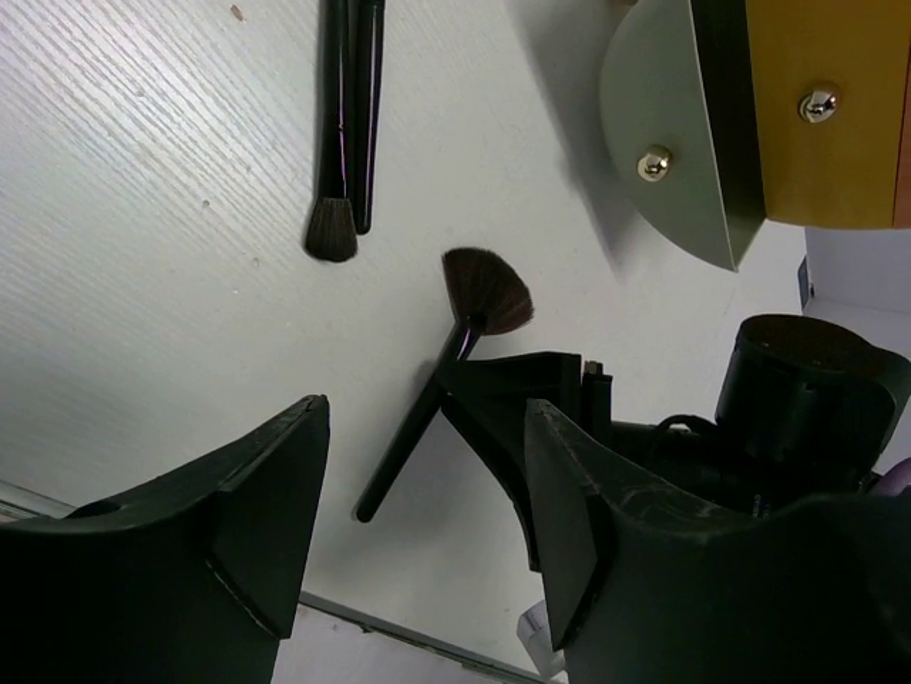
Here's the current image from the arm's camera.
(1) Find the left/right offset of the small gold knob at <656, 160> relative to the tips of the gripper. Report lengths in cm.
Solution: 14.2 cm to the right
(2) need to line the fingers up with the yellow drawer at <830, 170>, which way, left or right?
Solution: right
(3) Relative to the hand, does the black brush at <488, 295> fall on the left or right?
Solution: right
(4) Is the gripper going to be short of the small gold knob at <656, 160> even after moving 33 cm in the direction it points? Answer yes or no.
Solution: no
(5) Determine if the end effector, advanced 11 cm along its pointing direction, would still be short of the yellow drawer at <830, 170>. Answer yes or no.
Solution: yes
